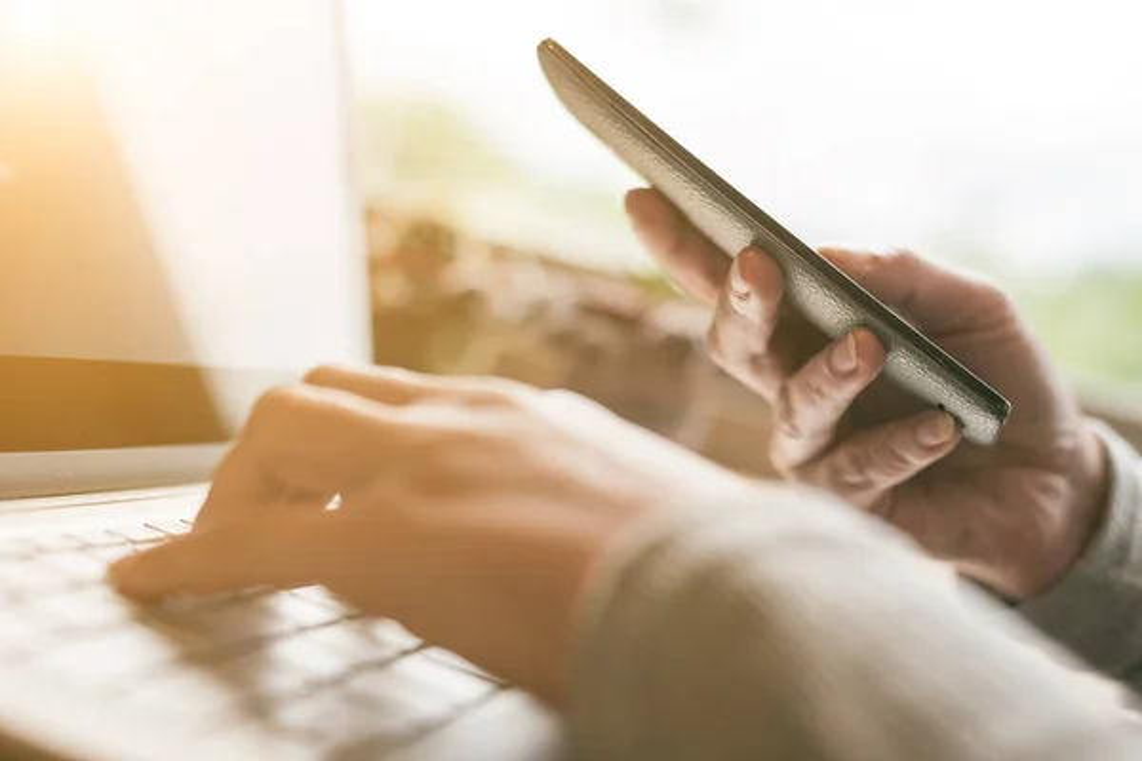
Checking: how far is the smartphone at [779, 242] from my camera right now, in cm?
37.2 cm
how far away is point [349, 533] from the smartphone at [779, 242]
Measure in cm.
12.4 cm
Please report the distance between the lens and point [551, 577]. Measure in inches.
11.0 in
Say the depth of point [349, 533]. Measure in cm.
31.5 cm
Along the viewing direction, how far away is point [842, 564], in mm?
258 mm
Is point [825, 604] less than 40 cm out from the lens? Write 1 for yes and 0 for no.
1
